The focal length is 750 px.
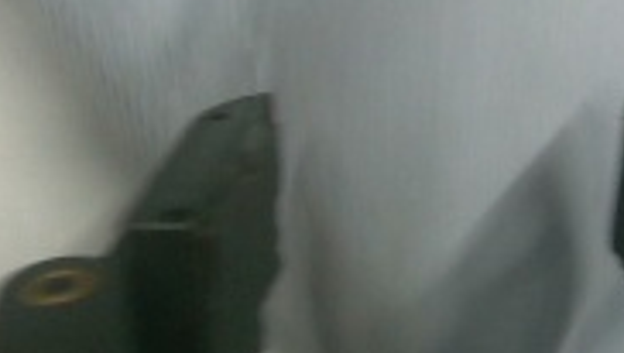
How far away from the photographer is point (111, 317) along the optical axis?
66mm

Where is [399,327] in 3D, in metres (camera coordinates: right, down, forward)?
(0.013, 0.021, 0.107)

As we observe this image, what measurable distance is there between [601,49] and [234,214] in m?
0.082

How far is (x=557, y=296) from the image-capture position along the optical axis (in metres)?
0.112

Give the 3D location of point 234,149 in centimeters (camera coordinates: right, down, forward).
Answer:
(-0.9, -0.3, 8.7)

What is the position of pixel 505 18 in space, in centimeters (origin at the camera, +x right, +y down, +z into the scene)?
(3.3, -2.7, 12.1)

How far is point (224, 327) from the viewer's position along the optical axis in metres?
0.078

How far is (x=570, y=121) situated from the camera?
0.119 metres

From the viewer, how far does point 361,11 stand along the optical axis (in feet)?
0.375

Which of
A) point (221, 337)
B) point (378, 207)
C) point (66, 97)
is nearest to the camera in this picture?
point (221, 337)

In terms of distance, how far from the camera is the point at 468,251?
4.22 inches

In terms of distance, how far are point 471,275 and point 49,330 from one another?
0.200 feet

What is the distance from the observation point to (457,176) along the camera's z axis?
10.8 cm

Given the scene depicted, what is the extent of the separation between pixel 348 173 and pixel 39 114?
0.246ft

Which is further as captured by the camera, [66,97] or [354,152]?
[66,97]

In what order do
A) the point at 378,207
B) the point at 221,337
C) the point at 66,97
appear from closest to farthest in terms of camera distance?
the point at 221,337 → the point at 378,207 → the point at 66,97

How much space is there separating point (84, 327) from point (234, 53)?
0.060m

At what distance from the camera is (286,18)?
0.377 feet

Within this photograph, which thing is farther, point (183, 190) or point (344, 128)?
point (344, 128)

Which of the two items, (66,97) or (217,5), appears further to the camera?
(66,97)

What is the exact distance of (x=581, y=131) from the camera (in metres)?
0.120

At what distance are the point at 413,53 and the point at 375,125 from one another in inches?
0.53
